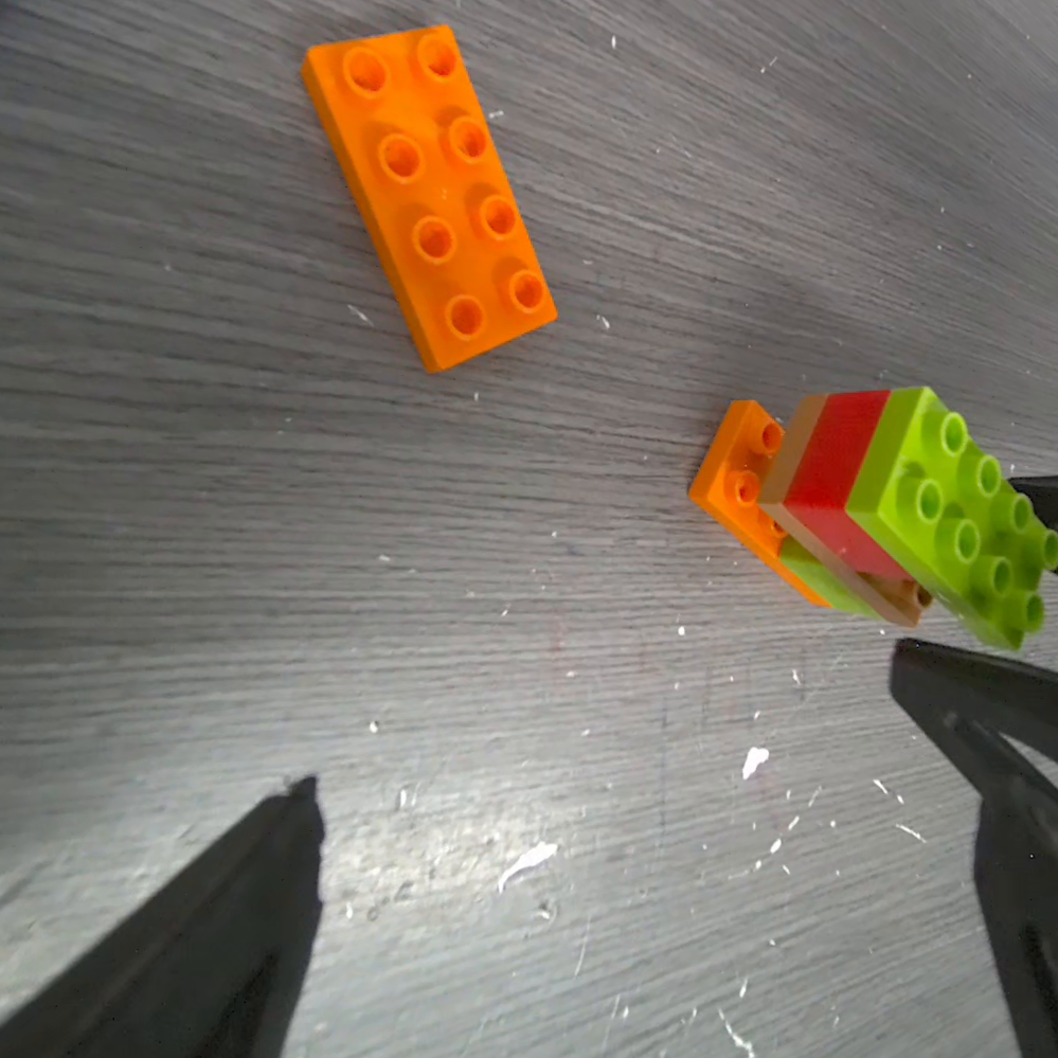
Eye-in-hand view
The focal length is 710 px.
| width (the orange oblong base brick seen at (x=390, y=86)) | 3.2 centimetres |
